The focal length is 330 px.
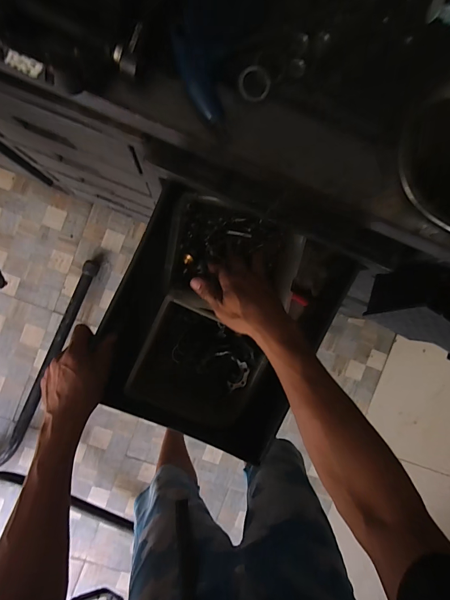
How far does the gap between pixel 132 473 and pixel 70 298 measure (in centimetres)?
65.1

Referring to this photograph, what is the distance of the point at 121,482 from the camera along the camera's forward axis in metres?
1.173

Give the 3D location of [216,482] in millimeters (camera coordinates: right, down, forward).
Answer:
(-30, 664, 1203)

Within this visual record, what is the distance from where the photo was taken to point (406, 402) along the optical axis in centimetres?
127.5

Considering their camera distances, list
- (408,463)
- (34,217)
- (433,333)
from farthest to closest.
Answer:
1. (408,463)
2. (34,217)
3. (433,333)

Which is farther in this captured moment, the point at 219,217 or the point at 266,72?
the point at 219,217

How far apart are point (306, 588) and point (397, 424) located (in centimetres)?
98.4

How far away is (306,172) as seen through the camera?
12.76 inches

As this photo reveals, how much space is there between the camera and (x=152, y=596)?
0.496 metres

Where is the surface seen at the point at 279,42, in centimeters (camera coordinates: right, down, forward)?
(5.1, -24.0, 31.0)

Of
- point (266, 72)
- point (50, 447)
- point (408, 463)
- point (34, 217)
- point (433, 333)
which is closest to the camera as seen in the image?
point (266, 72)

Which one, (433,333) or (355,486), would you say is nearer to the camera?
(355,486)

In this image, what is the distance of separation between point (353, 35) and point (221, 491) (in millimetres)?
1297

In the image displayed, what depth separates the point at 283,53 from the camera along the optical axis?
31.2cm

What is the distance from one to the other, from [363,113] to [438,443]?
55.62 inches

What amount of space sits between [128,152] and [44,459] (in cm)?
40.6

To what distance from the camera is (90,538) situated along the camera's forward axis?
45.63 inches

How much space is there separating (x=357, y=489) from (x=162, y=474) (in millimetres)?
596

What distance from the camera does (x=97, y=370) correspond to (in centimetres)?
46.5

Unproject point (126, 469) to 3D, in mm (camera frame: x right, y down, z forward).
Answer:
(-349, 602, 1174)

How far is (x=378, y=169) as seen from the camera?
334 mm

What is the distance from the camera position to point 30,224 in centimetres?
109.1

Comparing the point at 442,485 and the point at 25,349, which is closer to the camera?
the point at 25,349
